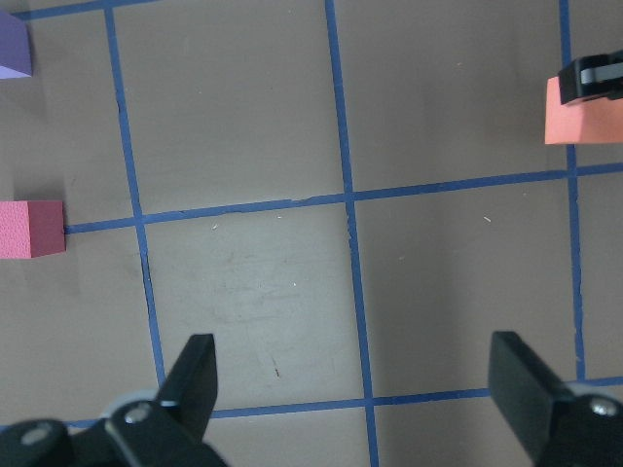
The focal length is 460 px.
1. what depth is point [557, 161] at
0.487m
2. Report the point-to-point distance between point [9, 313] and point [439, 415].
0.517m
3. depth from camera for point [502, 56]
0.478m
4. What's the distance between point [480, 297] and point [502, 56]?
0.259m
5. what is distance of point [439, 415] to the camera
0.523m
6. Could you estimate how far point [221, 58] is from the camera?
0.493m
7. How far would I have to move to get from point [557, 161] to point [478, 293] in a straight line?
0.164m
